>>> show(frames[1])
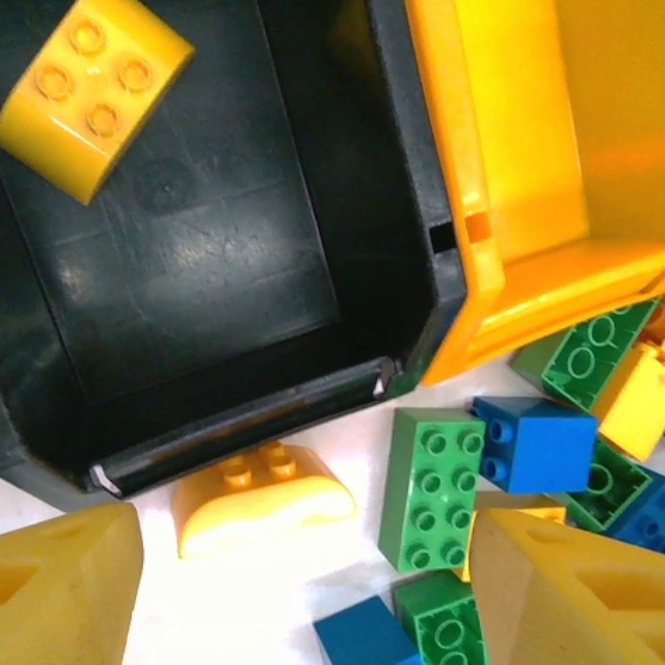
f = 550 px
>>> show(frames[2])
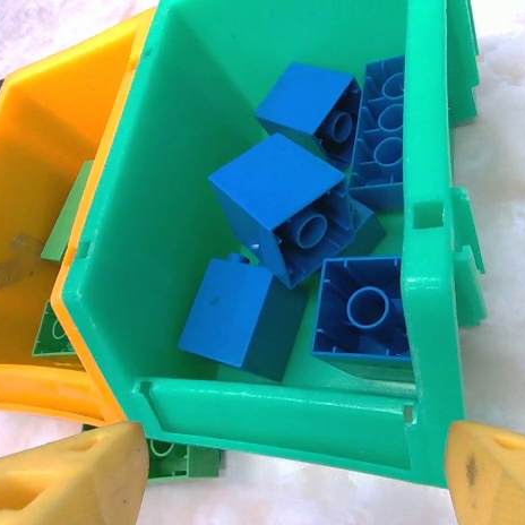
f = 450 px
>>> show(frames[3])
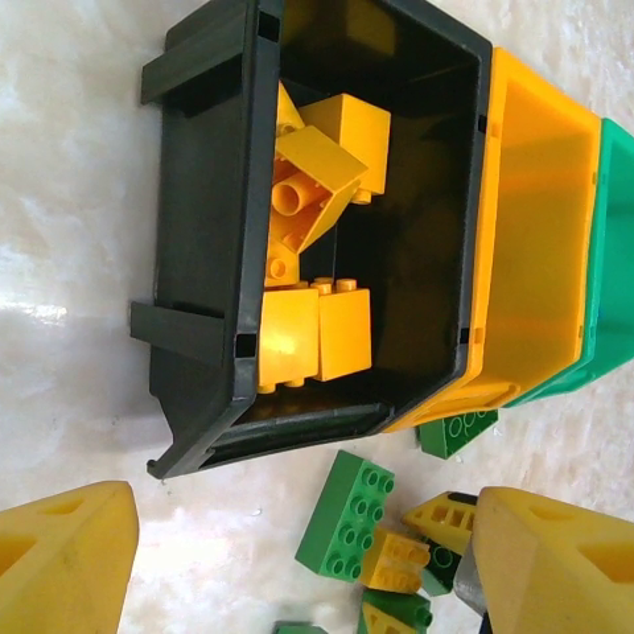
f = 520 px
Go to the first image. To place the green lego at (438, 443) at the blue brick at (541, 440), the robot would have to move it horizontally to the right in the image.
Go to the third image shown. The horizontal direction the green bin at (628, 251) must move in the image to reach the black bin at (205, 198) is left.
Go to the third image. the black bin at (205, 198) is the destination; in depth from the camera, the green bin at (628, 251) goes closer
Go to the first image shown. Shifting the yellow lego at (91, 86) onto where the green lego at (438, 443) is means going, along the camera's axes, 0.115 metres to the right, 0.116 metres down and 0.058 metres forward.
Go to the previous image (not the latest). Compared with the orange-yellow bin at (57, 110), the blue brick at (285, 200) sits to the right in the photo.
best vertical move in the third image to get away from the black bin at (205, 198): down
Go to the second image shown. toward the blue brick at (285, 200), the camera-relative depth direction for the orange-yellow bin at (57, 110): closer
